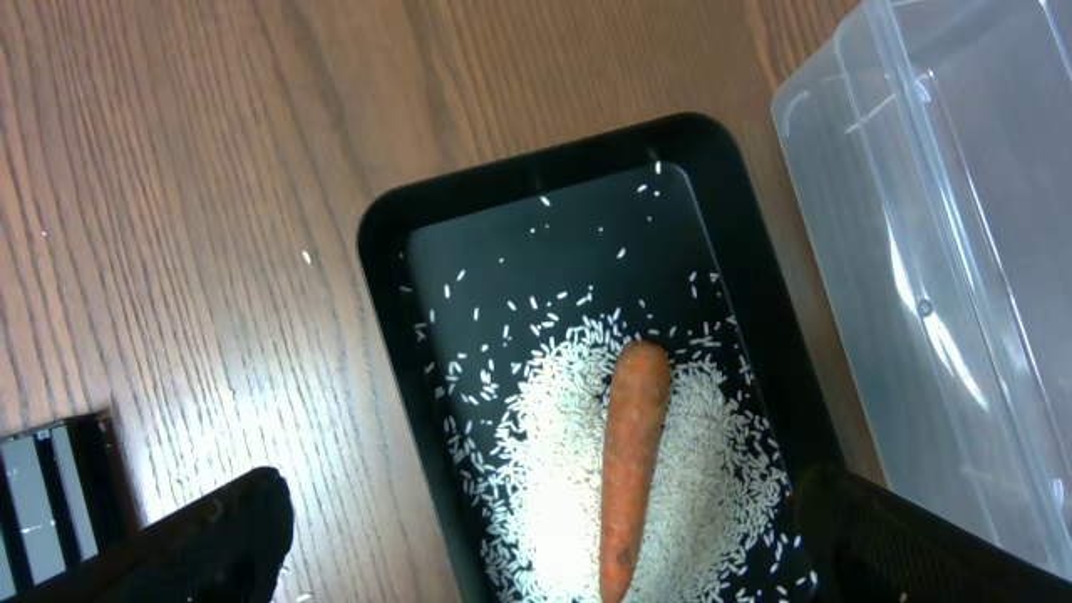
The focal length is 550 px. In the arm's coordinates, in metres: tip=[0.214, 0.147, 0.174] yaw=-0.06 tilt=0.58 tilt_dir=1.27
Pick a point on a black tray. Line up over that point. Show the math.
Black tray: at (466, 218)
Spot straight below the gripper: (481, 408)
Error right in the picture: about -0.010 m
Error up in the picture: about 0.097 m
Picture right, in the arm's axes = (cos(yaw), sin(yaw)) = (cos(-0.06), sin(-0.06)) = (0.998, -0.060)
Picture up, in the arm's axes = (-sin(yaw), cos(yaw)) = (0.060, 0.998)
Move = error right * picture right + error up * picture up = -0.010 * (0.998, -0.060) + 0.097 * (0.060, 0.998) = (-0.004, 0.097) m
Target = tip + move = (0.214, 0.147) + (-0.004, 0.097) = (0.210, 0.244) m
Distance to move = sqrt((-0.004)^2 + 0.097^2) = 0.097 m
Already lined up (within 0.02 m)? 0.097 >= 0.02, so no
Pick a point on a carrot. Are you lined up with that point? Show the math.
Carrot: at (642, 369)
Spot straight below the gripper: (481, 408)
Error right in the picture: about 0.075 m
Error up in the picture: about 0.021 m
Picture right, in the arm's axes = (cos(yaw), sin(yaw)) = (cos(-0.06), sin(-0.06)) = (0.998, -0.060)
Picture up, in the arm's axes = (-sin(yaw), cos(yaw)) = (0.060, 0.998)
Move = error right * picture right + error up * picture up = 0.075 * (0.998, -0.060) + 0.021 * (0.060, 0.998) = (0.076, 0.016) m
Target = tip + move = (0.214, 0.147) + (0.076, 0.016) = (0.290, 0.163) m
Distance to move = sqrt(0.076^2 + 0.016^2) = 0.078 m
Lined up (within 0.02 m)? 0.078 >= 0.02, so no
